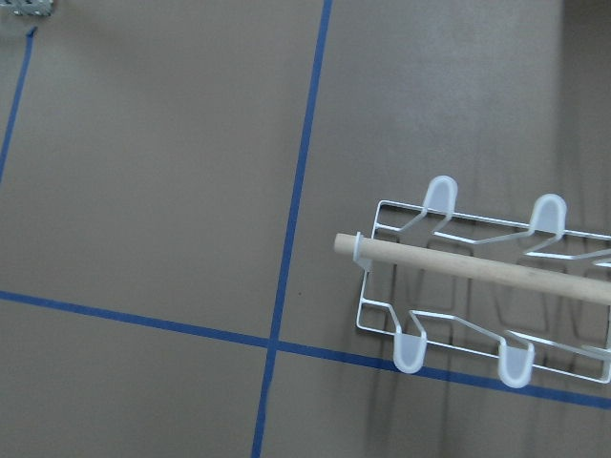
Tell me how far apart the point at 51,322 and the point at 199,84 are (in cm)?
33.2

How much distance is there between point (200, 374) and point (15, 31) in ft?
1.72

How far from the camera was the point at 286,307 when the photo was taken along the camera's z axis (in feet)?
1.53

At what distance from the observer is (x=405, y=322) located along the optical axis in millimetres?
438

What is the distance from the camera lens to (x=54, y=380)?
50.6 centimetres

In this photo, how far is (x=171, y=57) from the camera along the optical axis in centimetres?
54.2

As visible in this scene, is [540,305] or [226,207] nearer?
[540,305]

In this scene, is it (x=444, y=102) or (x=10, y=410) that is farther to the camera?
(x=10, y=410)

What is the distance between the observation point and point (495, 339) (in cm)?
41.8

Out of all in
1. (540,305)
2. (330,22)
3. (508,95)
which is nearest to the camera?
(540,305)

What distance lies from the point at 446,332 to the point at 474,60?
28.4 centimetres

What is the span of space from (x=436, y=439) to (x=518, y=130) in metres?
0.31

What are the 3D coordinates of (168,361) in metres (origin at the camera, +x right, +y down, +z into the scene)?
(-0.151, 0.146, 0.482)

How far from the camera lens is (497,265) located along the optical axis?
0.27 metres

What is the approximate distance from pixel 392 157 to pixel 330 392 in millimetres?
250

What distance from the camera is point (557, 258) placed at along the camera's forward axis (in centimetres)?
41.7

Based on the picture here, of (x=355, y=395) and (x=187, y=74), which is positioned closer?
(x=355, y=395)

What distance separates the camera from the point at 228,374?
0.47 metres

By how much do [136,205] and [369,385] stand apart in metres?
0.33

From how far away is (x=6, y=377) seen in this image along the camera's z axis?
0.52 m

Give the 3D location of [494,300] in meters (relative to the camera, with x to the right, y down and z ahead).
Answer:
(0.180, 0.070, 0.425)

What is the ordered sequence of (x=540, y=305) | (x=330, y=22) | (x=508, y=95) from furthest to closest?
(x=330, y=22) > (x=508, y=95) > (x=540, y=305)

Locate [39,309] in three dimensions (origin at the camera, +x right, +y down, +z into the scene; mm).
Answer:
(-318, 98, 525)
